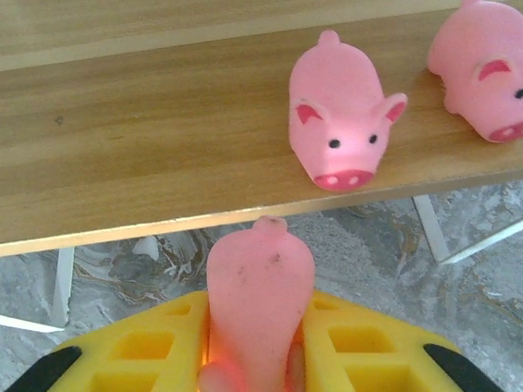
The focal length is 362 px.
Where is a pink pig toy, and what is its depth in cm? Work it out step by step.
Position in the image: (259, 290)
Opposite edges: (209, 302), (305, 309)
Size in the image = sqrt((305 - 209)^2 + (309 - 302)^2) = 96 px
Actual size: about 2.1 cm
Distance = focal length * actual size / size in the image = 362 * 2.1 / 96 = 7.9 cm
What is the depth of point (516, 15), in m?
0.116
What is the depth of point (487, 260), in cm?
26.1
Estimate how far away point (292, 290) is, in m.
0.076
